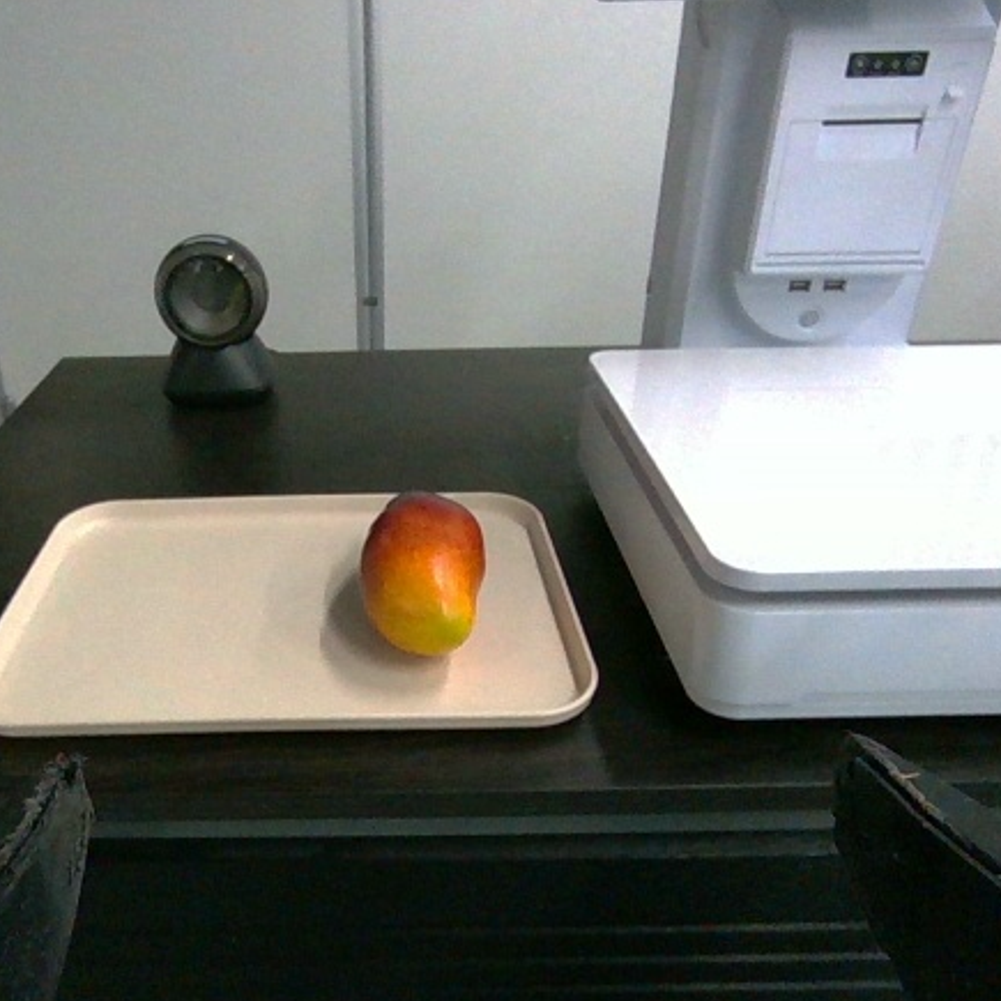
Which horizontal direction in the image must a gripper holding the round barcode scanner near (212,321) go to deliver it to the dark red mango near (422,574), right or left? Answer: right
If the arm must approach the round barcode scanner near (212,321) from the side without crossing over the dark red mango near (422,574) in the image, should it come from the right or left? Answer: left
If a loop walks image rows from top to bottom, which of the dark red mango near (422,574) or the round barcode scanner near (212,321) does it hit first? Answer: the round barcode scanner
In a depth map where nearer surfaces are rendered brighter, which of the dark red mango near (422,574) or the round barcode scanner near (212,321) would appear brighter? Answer: the dark red mango
If a depth cutoff kept only the closer of the round barcode scanner near (212,321) and the dark red mango near (422,574), would the round barcode scanner near (212,321) be cut out? Answer: yes
Using screen coordinates where y increases downward, is the dy needed to move a cursor from the round barcode scanner near (212,321) to the dark red mango near (422,574) negative or positive? Answer: positive
